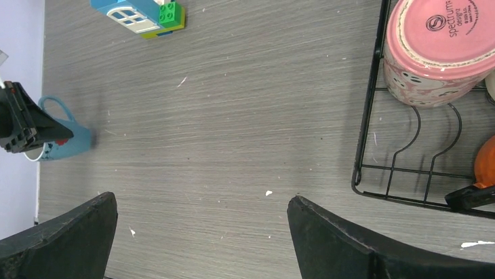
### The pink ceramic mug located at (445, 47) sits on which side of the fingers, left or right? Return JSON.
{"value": "right"}

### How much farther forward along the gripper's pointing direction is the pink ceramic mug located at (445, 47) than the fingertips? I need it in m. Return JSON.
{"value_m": 0.121}

